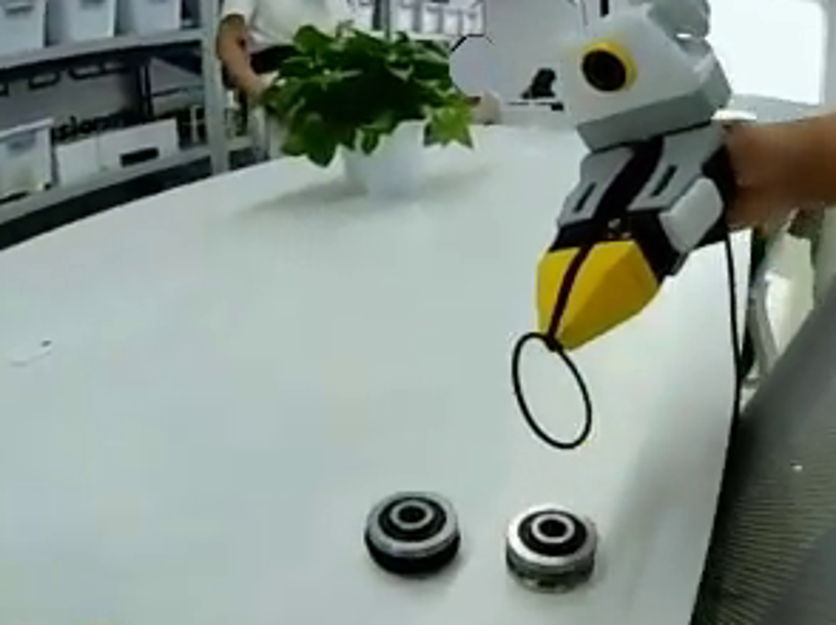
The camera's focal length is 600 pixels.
Q1. How far should the jaws open to grab one of the wheels? Roughly is fine.
A1. 4cm

Q2. Please compare the wheels and the potted plant and say which is nearer to the camera.
A2. the wheels

